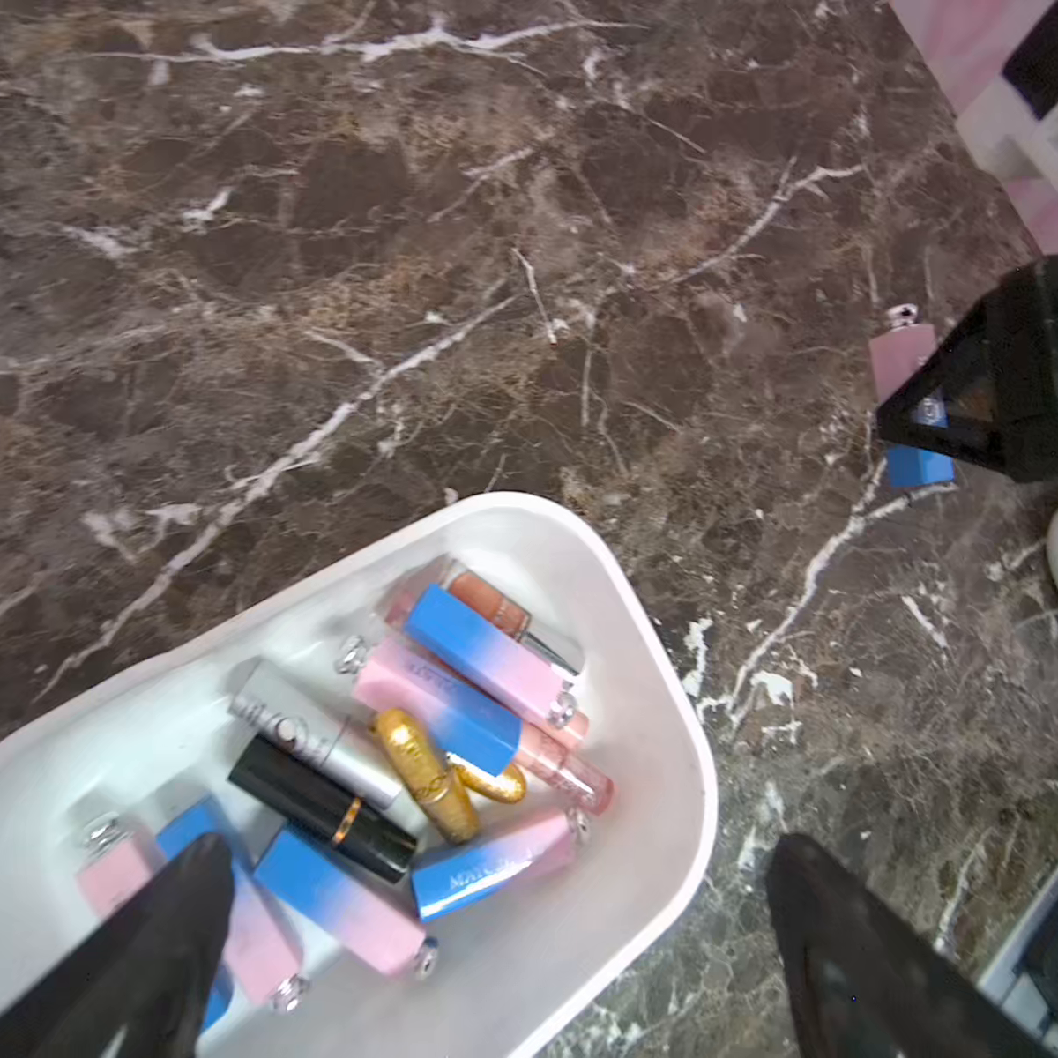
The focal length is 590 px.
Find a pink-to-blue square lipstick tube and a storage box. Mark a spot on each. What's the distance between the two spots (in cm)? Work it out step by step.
Pink-to-blue square lipstick tube: pixel (459, 875), depth ~ 24.1 cm
Storage box: pixel (142, 743), depth ~ 23.3 cm
Difference in the image plane ~ 13.5 cm
Depth difference = 24.1 - 23.3 = 0.8 cm
Distance = sqrt(difference in the image plane**2 + depth difference**2) = sqrt(13.5**2 + 0.8**2) = 13.5 cm
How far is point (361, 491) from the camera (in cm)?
28.2
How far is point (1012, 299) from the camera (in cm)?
19.4
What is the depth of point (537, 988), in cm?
21.4
